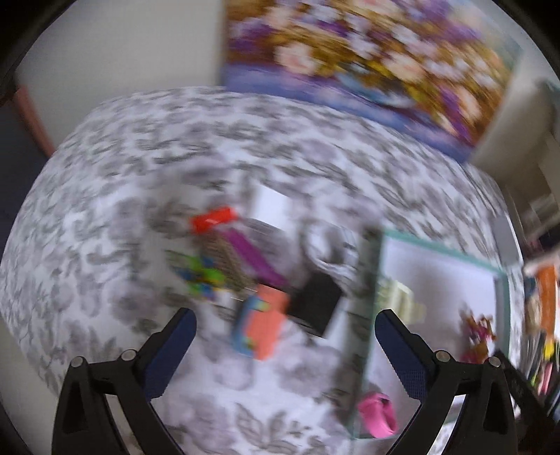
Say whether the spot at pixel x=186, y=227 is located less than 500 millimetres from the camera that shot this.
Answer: Yes
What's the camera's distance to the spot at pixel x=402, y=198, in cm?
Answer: Roughly 28.2 centimetres.
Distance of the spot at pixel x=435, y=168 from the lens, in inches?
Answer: Roughly 12.8 inches.
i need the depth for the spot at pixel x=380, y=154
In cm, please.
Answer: About 31.6 centimetres.
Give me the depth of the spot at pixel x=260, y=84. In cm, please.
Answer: Estimated at 35.0 centimetres.
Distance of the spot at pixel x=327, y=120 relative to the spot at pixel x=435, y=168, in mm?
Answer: 231 millimetres
